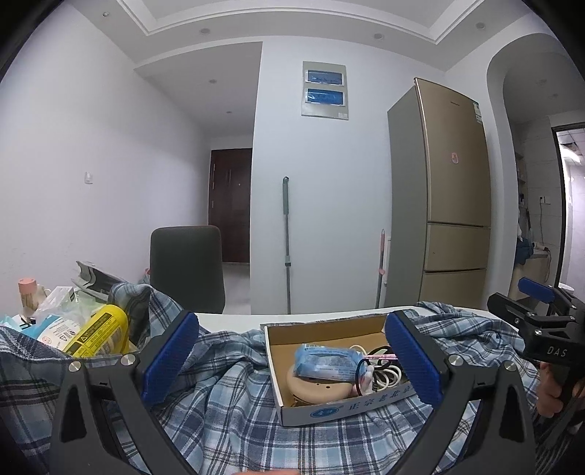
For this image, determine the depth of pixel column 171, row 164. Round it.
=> Around 8 ft.
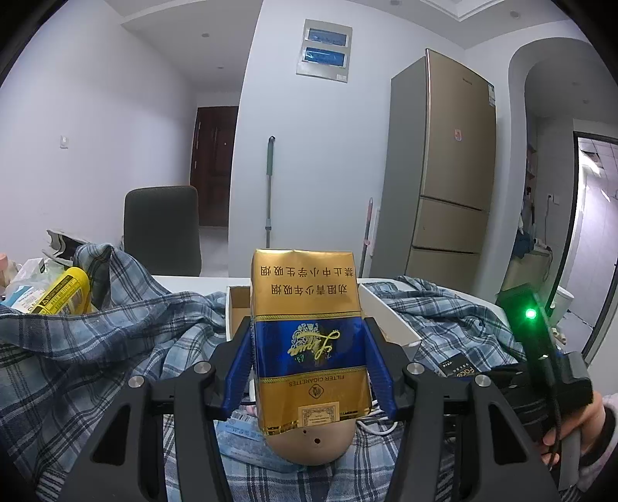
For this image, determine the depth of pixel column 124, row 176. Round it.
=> Around 6 ft.
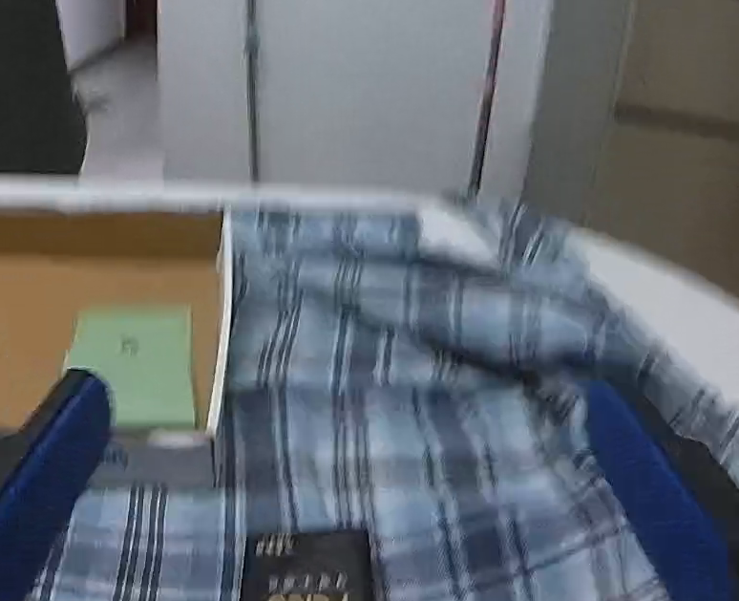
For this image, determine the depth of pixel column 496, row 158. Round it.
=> Around 5 ft.
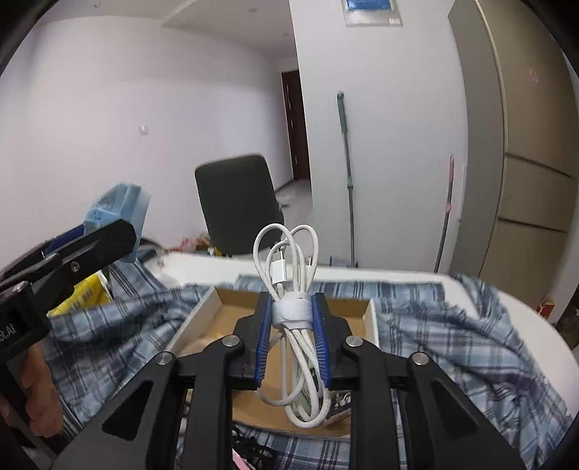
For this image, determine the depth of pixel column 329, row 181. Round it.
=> Around 4 ft.
